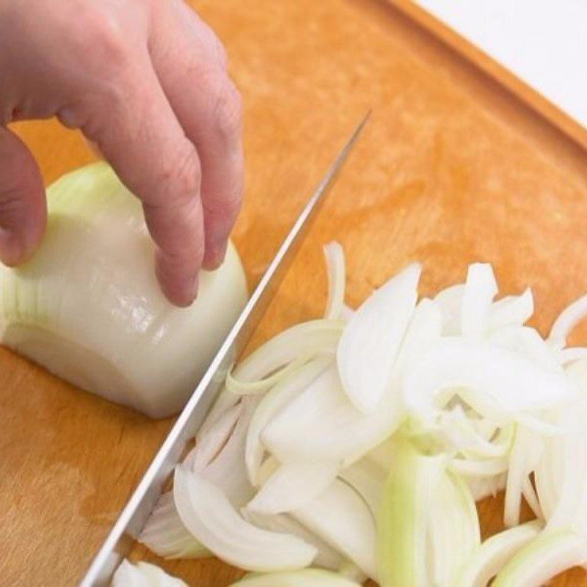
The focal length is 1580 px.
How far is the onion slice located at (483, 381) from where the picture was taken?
Around 49.8 cm
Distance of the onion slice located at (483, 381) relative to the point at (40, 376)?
Around 14.7 cm
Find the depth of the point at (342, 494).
Around 49.8 cm
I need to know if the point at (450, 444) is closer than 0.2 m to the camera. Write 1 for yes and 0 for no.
0
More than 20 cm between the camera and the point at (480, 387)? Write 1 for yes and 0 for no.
1
